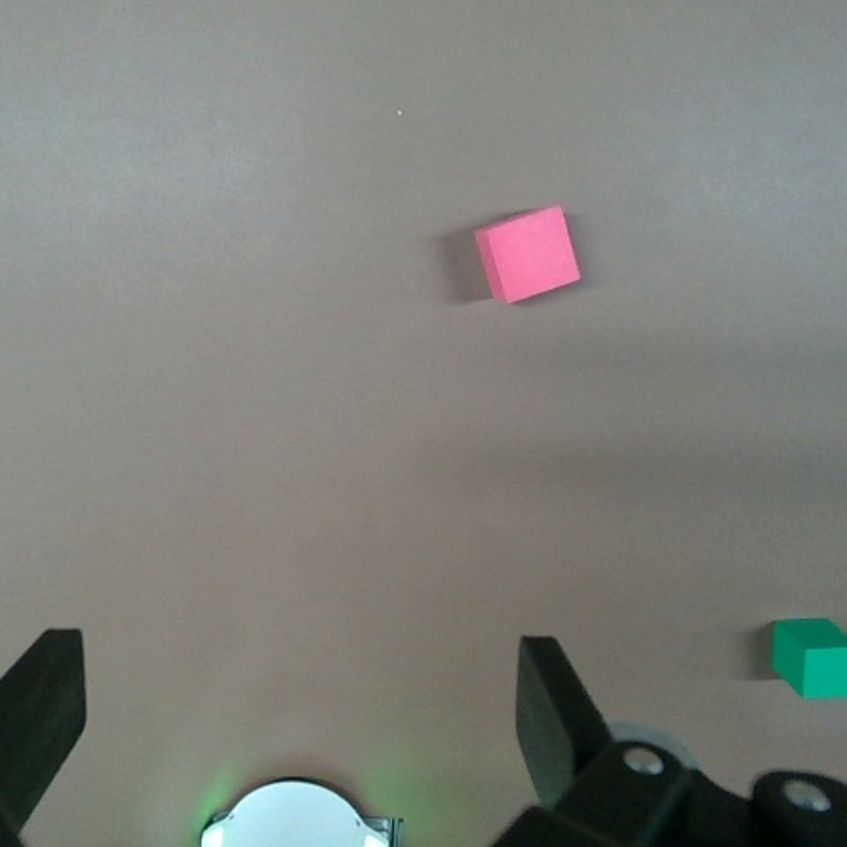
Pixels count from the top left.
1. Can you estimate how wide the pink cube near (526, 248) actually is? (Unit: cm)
approx. 6.5 cm
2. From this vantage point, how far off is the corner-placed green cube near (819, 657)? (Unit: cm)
approx. 64.1 cm
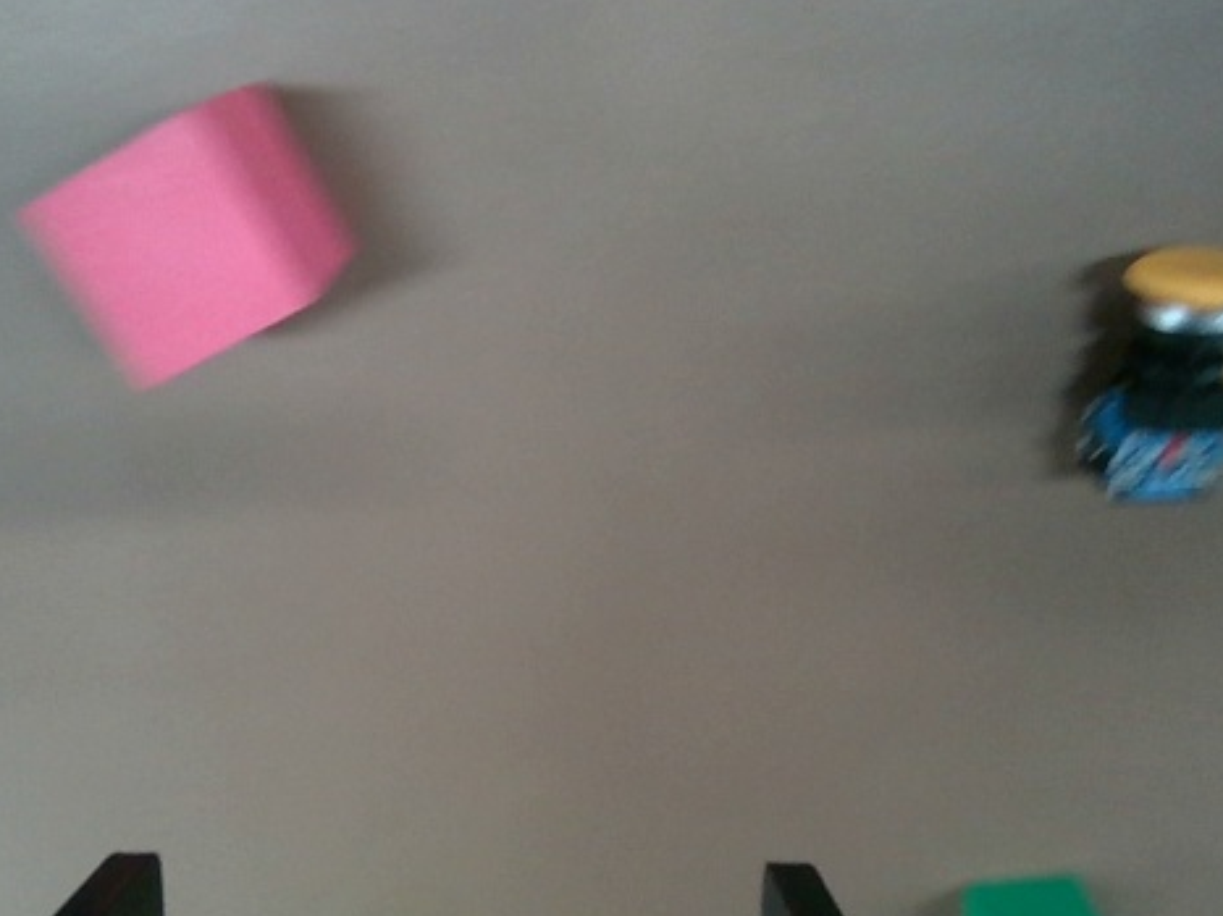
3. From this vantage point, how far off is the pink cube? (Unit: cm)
approx. 27.8 cm
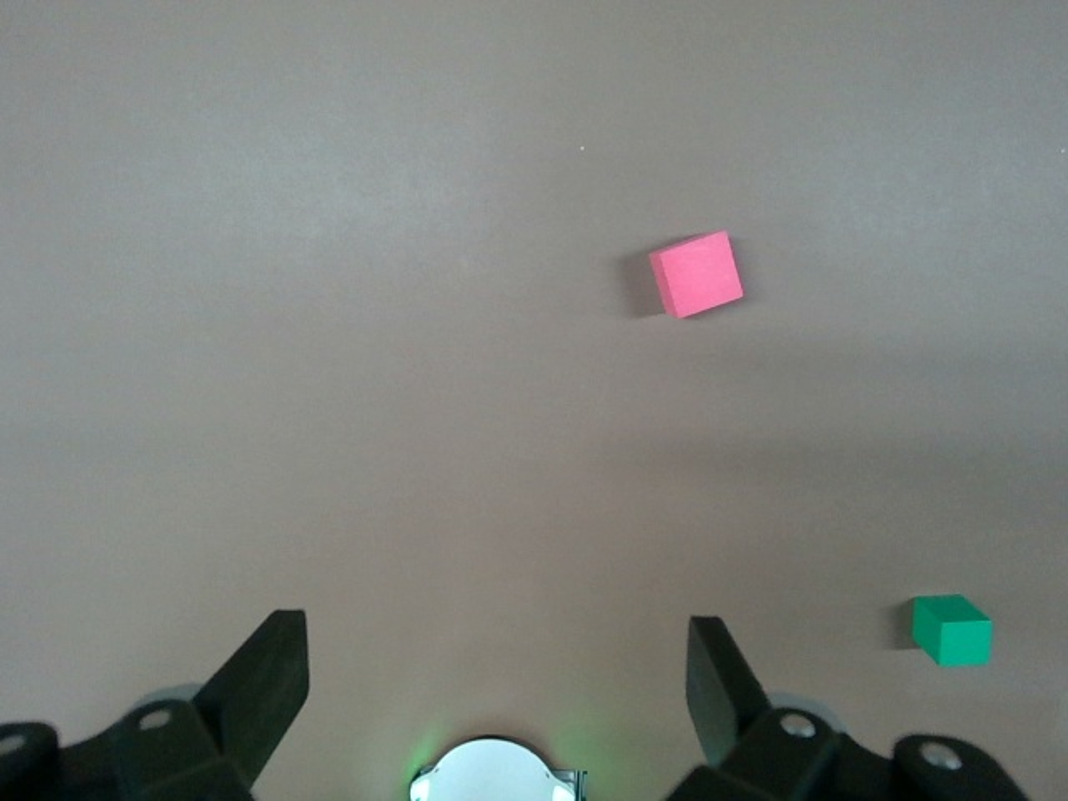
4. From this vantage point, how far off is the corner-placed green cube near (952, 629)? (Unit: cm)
approx. 63.6 cm
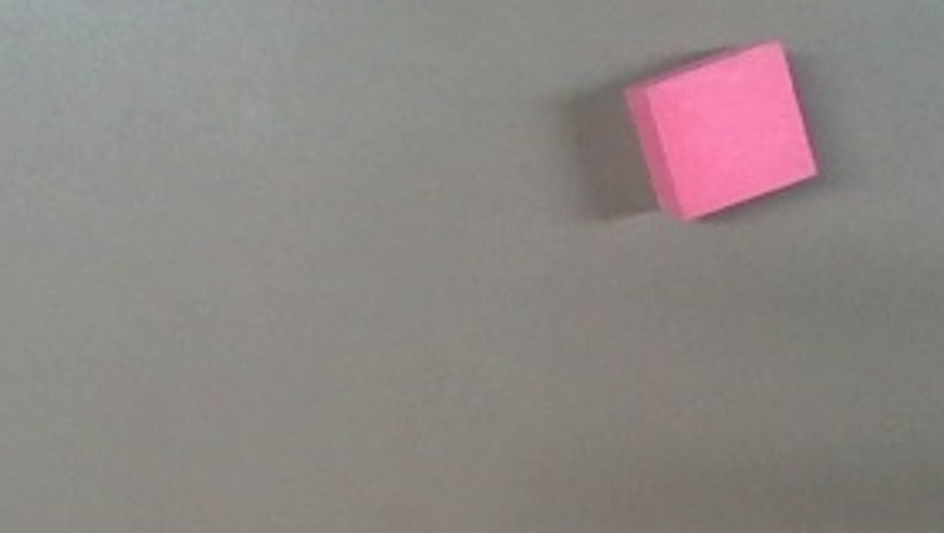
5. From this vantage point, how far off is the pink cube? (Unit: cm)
approx. 55.0 cm
